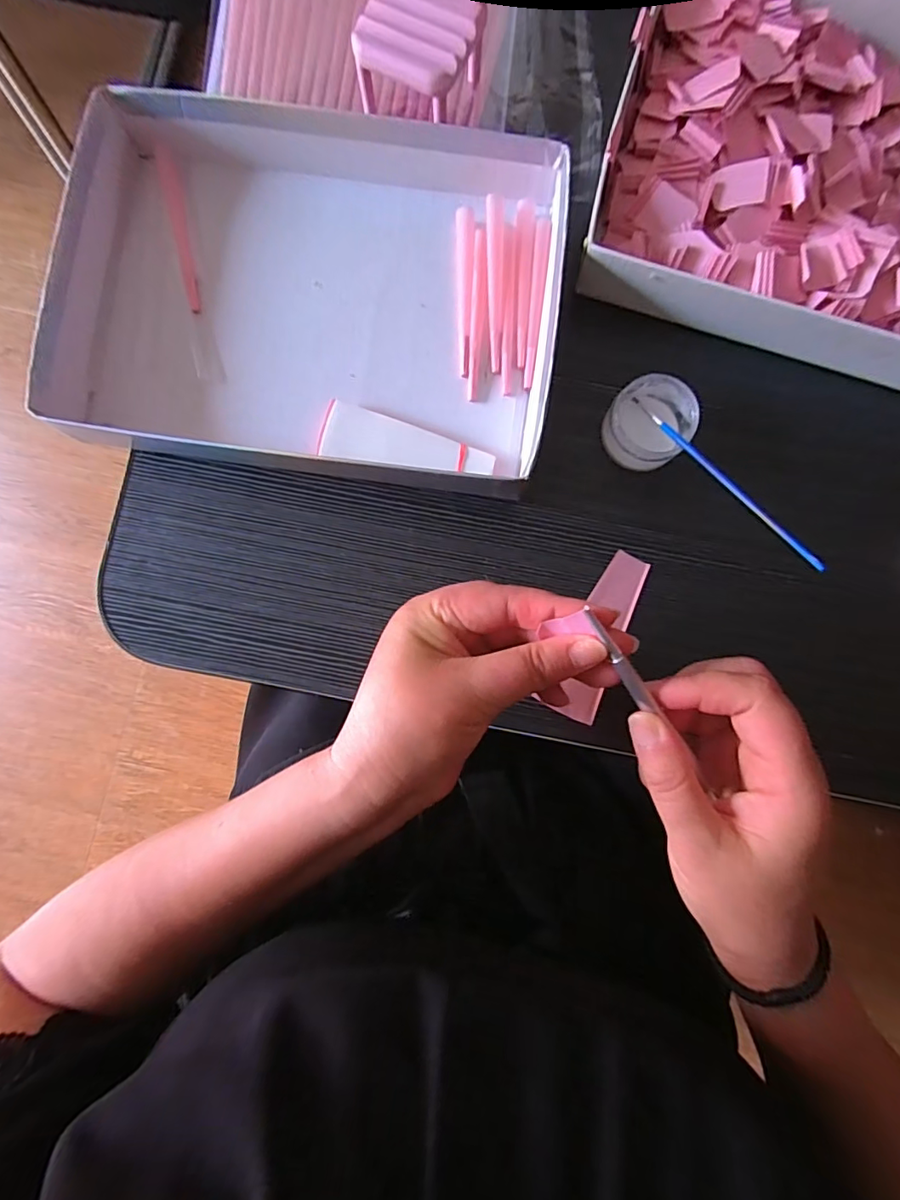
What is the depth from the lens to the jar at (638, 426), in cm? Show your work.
Edges: (601, 424), (699, 423)
Actual span across the line of sight ≈ 6.2 cm
Span in the image = √((699 − 601)² + (424 − 423)²) = 98 px
Focal length ≈ 510 px
Depth = focal length × actual span ÷ span in the image = 510 × 6.2 ÷ 98 = 32.3 cm
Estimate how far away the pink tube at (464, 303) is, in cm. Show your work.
Edges: (465, 207), (465, 379)
Actual span across the line of sight ≈ 11.3 cm
Span in the image = 379 − 207 = 172 px
Depth = focal length × actual span ÷ span in the image = 510 × 11.3 ÷ 172 = 33.5 cm
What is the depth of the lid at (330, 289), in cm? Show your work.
Edges: (50, 248), (560, 316)
Actual span across the line of sight ≈ 32.7 cm
Span in the image = √((560 − 50)² + (316 − 248)²) = 515 px
Depth = focal length × actual span ÷ span in the image = 510 × 32.7 ÷ 515 = 32.4 cm
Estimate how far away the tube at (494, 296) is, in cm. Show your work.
Edges: (494, 196), (494, 374)
Actual span across the line of sight ≈ 11.5 cm
Span in the image = 374 − 196 = 178 px
Depth = focal length × actual span ÷ span in the image = 510 × 11.5 ÷ 178 = 32.9 cm
